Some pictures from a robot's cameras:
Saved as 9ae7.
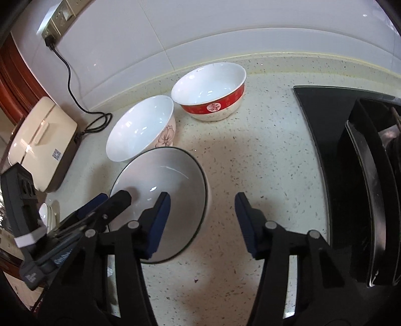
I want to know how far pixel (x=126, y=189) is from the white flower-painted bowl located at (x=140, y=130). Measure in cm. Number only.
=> 11.3
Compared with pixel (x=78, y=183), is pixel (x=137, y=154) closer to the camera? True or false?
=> true
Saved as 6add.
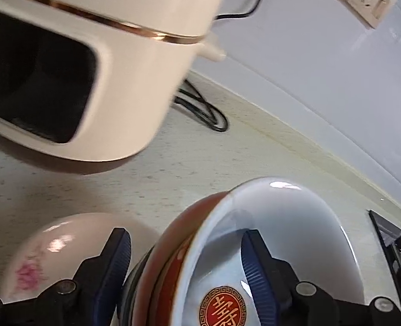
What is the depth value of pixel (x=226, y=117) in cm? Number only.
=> 49.9
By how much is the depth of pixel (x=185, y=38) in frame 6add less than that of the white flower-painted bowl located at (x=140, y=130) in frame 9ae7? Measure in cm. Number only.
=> 5.4
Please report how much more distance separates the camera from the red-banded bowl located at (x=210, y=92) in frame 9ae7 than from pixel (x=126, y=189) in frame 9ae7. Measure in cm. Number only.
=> 8.6
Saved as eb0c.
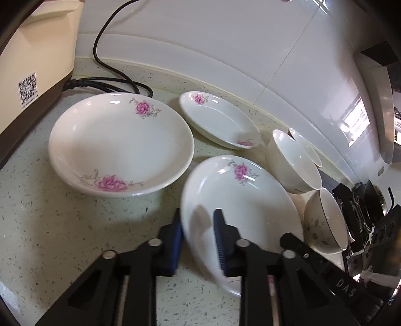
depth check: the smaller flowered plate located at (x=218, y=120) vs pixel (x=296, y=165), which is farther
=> smaller flowered plate located at (x=218, y=120)
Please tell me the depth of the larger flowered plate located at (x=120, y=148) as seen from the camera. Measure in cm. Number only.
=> 14.5
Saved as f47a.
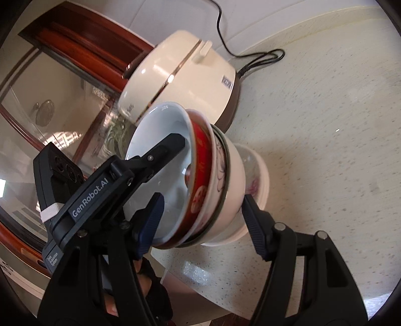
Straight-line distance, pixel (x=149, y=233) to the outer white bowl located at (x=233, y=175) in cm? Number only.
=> 6.8
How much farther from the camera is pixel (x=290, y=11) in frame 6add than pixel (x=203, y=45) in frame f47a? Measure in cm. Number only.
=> 16.3
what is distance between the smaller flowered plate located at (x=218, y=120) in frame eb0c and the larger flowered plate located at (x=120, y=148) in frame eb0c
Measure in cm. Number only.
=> 18.2
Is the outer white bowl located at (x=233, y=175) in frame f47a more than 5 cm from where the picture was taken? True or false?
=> true
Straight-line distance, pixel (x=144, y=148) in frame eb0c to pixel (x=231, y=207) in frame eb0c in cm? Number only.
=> 10.9
